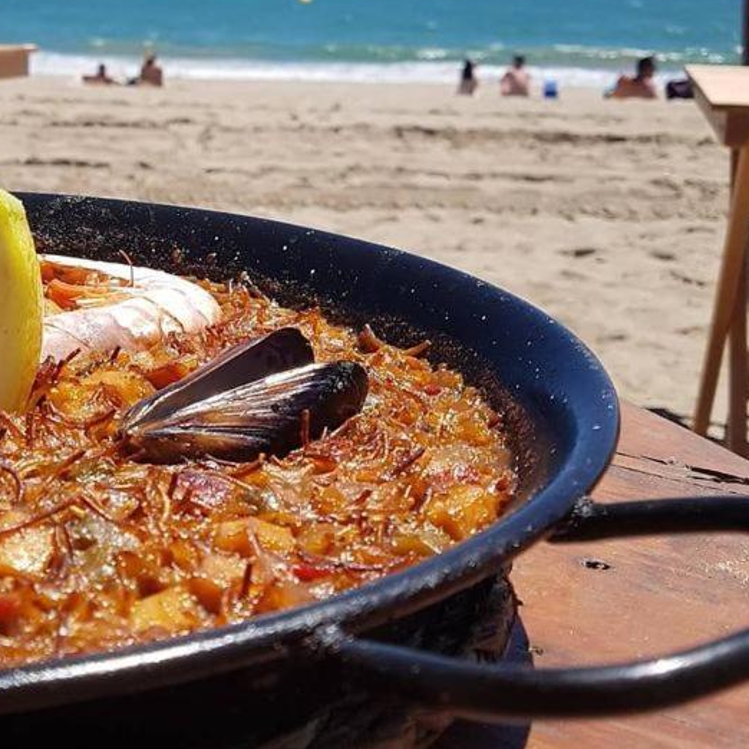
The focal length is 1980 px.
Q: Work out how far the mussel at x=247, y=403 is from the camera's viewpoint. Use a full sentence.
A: The camera depth at the mussel at x=247, y=403 is 48.0 cm.
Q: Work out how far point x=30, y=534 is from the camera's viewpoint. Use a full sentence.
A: The camera depth at point x=30, y=534 is 41.9 cm.
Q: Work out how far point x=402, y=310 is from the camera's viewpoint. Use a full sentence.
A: The camera depth at point x=402, y=310 is 56.6 cm.
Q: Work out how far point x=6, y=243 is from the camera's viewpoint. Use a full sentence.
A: The camera depth at point x=6, y=243 is 46.7 cm.
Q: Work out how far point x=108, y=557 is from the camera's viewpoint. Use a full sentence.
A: The camera depth at point x=108, y=557 is 41.6 cm.
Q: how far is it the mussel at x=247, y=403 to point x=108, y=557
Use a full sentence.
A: The direct distance between the mussel at x=247, y=403 and point x=108, y=557 works out to 7.6 cm.
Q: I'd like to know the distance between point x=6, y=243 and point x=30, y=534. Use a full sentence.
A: From point x=6, y=243 to point x=30, y=534 it is 8.0 cm.
